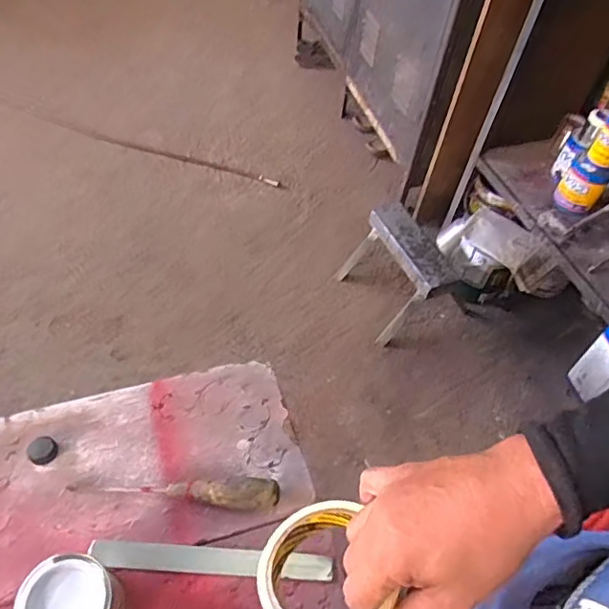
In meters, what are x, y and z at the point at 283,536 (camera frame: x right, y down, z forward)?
(-0.014, 0.159, 0.378)

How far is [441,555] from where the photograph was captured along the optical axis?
290 mm

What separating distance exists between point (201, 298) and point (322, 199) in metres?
0.561

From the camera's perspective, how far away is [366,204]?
1.836 meters

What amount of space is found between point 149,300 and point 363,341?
621mm

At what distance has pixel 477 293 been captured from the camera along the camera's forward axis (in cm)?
157.8

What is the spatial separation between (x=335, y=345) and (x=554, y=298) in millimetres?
648

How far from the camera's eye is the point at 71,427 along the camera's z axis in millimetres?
625

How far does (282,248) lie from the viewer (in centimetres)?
174.0

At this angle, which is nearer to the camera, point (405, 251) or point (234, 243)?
point (405, 251)

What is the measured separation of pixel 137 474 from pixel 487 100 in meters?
1.196

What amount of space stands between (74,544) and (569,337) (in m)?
1.393

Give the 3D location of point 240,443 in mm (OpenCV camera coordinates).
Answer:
(-73, 159, 629)

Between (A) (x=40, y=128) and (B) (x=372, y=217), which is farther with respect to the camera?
(A) (x=40, y=128)

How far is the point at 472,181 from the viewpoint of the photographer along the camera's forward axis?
1548 mm

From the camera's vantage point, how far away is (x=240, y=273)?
1.669 metres

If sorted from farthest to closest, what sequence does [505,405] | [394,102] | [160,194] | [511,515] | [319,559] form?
1. [160,194]
2. [394,102]
3. [505,405]
4. [319,559]
5. [511,515]

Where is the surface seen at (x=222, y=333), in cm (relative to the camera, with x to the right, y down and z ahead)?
(-22.1, 7.9, 149.0)

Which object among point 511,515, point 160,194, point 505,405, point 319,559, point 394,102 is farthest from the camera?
point 160,194

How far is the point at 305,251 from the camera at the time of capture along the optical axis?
1718 mm

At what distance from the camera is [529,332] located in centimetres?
156.3

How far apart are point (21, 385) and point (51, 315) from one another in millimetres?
274

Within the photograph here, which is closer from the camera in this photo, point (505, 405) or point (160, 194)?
point (505, 405)
